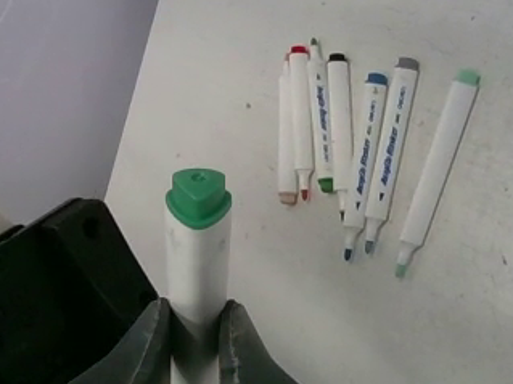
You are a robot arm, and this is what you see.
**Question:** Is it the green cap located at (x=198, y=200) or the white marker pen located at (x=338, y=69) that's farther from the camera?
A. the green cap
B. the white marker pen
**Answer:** B. the white marker pen

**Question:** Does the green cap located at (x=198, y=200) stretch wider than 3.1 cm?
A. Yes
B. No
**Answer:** B. No

